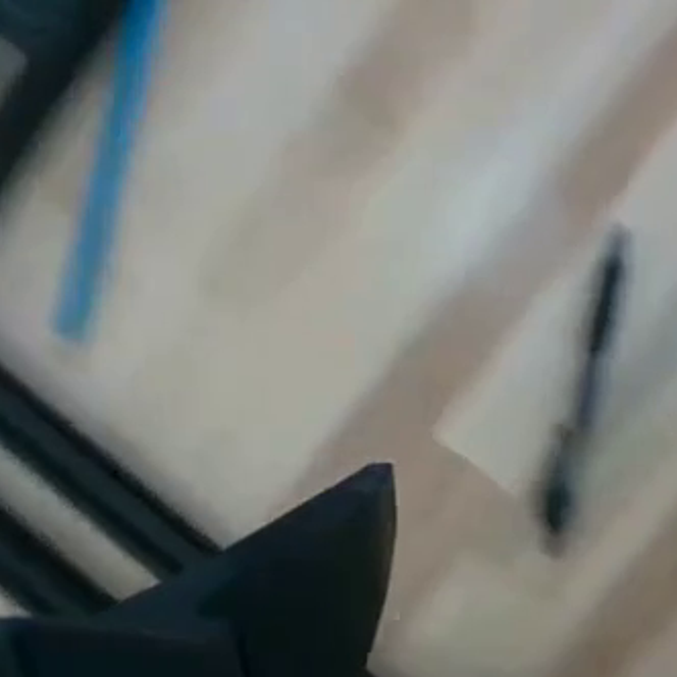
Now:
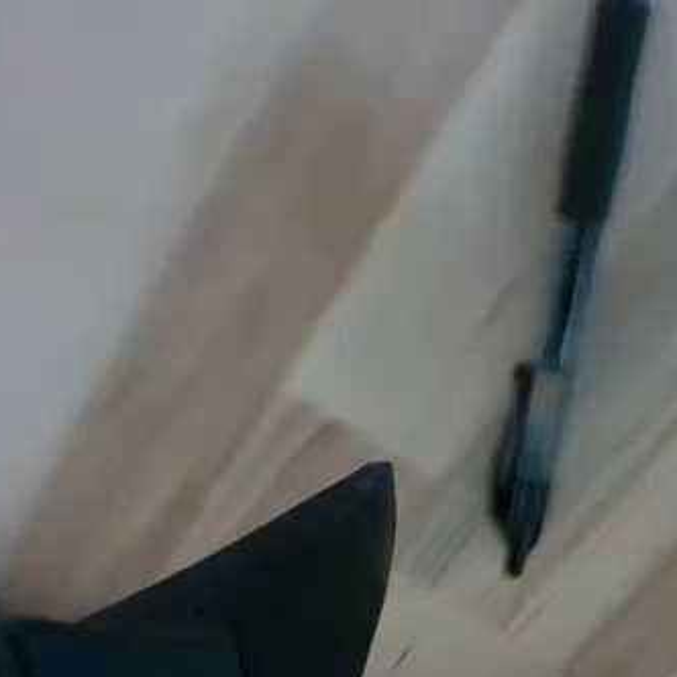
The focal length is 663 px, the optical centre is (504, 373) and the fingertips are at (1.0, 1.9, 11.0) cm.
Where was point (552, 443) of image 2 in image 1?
[577, 470]
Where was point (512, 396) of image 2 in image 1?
[559, 441]
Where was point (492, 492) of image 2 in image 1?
[544, 501]
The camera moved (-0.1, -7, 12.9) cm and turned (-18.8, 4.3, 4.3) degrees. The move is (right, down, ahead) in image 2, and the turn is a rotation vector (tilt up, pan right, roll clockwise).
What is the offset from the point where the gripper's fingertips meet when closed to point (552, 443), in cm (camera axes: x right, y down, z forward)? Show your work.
Same point in image 1: (577, 470)
Lens distortion: small
With the camera's turn undone = (577, 470) rotated by (18.8, -4.3, -4.3) degrees = (526, 247)
Shift in y = 247 - 443 = -196 px
Pixels from centre = 247 - 373 = -126 px
Depth = (focal length · move down - pixels from centre · move ahead) / shift = (663 · (-7) - (-126) · 12.9) / (-196) = (-4641 - (-1625.4)) / (-196) = -3015.6 / (-196) = 15.4 cm
Right of the camera = (x - centre x) · depth / focal length = (552 - 504) · 15.4 / 663 = 1.1 cm
Down from the camera = (y - centre y) · depth / focal length = (443 - 373) · 15.4 / 663 = 1.6 cm
From the fingertips = (right, down, depth) - fingertips = (1.1, 1.6, 15.4) - (1.0, 1.9, 11.0) = (0.1, -0.3, 4.4) cm
Between the fingers? no
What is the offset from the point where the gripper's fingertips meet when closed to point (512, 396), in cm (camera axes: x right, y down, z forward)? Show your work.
Same point in image 1: (559, 441)
Lens distortion: small
With the camera's turn undone = (559, 441) rotated by (18.8, -4.3, -4.3) degrees = (506, 218)
Shift in y = 218 - 396 = -178 px
Pixels from centre = 218 - 373 = -155 px
Depth = (focal length · move down - pixels from centre · move ahead) / shift = (663 · (-7) - (-155) · 12.9) / (-178) = (-4641 - (-1999.5)) / (-178) = -2641.5 / (-178) = 14.8 cm
Right of the camera = (x - centre x) · depth / focal length = (512 - 504) · 14.8 / 663 = 0.2 cm
Down from the camera = (y - centre y) · depth / focal length = (396 - 373) · 14.8 / 663 = 0.5 cm
From the fingertips = (right, down, depth) - fingertips = (0.2, 0.5, 14.8) - (1.0, 1.9, 11.0) = (-0.8, -1.4, 3.8) cm
Between the fingers? no
